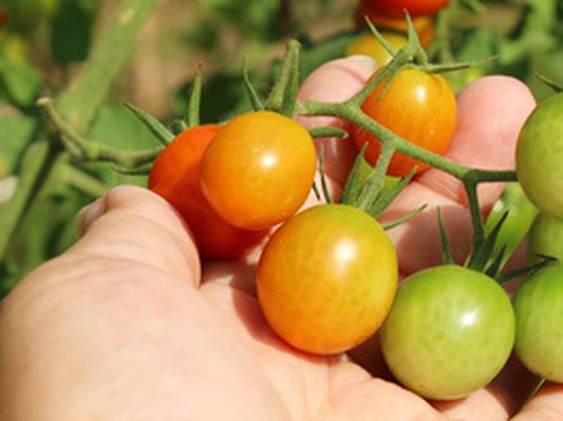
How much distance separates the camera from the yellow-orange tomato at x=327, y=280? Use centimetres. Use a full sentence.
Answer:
The distance from the camera to the yellow-orange tomato at x=327, y=280 is 30.6 cm.
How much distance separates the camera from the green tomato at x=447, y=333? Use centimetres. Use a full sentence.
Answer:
The distance from the camera to the green tomato at x=447, y=333 is 31.5 cm.
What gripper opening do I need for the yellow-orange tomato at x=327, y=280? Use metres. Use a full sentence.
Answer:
To fit around the yellow-orange tomato at x=327, y=280, the fingers should spread 0.026 m.
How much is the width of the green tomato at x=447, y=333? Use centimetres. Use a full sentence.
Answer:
Side to side, the width of the green tomato at x=447, y=333 is about 2.4 cm.
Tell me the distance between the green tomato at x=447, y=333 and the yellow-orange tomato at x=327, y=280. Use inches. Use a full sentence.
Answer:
The actual distance between the green tomato at x=447, y=333 and the yellow-orange tomato at x=327, y=280 is close to 1.0 in.
